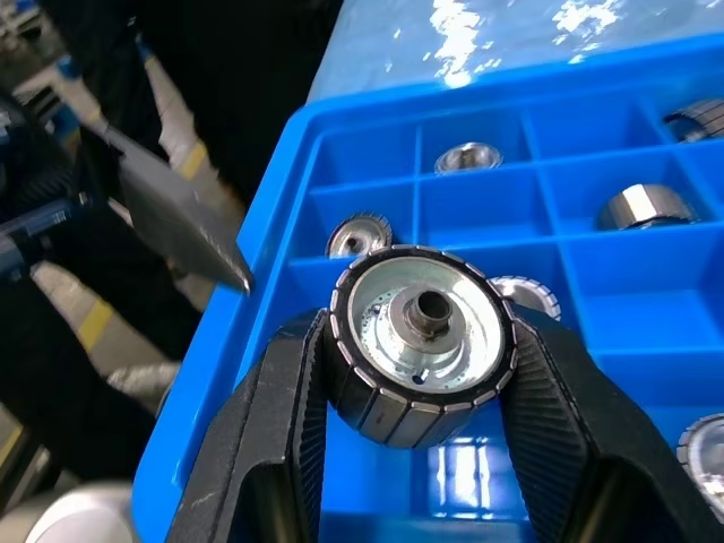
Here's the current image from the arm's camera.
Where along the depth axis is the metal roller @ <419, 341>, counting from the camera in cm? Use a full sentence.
The distance between the lens and the metal roller @ <419, 341> is 8.1 cm.
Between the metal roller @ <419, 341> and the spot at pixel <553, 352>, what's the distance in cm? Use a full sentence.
The vector from the metal roller @ <419, 341> to the spot at pixel <553, 352> has a length of 2.3 cm.
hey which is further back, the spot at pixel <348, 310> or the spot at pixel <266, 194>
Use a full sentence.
Of the pair the spot at pixel <348, 310> and the spot at pixel <266, 194>, the one farther out is the spot at pixel <266, 194>.
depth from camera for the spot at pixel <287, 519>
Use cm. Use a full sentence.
The distance from the camera to the spot at pixel <287, 519> is 6.2 cm.
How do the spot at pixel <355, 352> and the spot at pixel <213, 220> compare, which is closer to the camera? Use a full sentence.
The spot at pixel <355, 352> and the spot at pixel <213, 220> differ in depth, and the closer of them is the spot at pixel <355, 352>.
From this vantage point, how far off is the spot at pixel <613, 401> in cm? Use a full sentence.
The scene depth at the spot at pixel <613, 401> is 6.5 cm.
